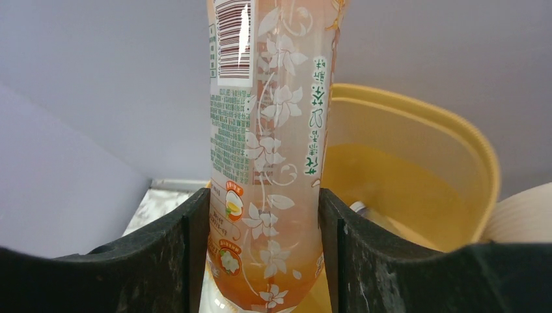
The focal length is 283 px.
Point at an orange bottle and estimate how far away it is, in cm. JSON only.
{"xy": [270, 163], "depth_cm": 11.1}
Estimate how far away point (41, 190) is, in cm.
67.4
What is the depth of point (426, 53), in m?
0.28
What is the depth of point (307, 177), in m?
0.12
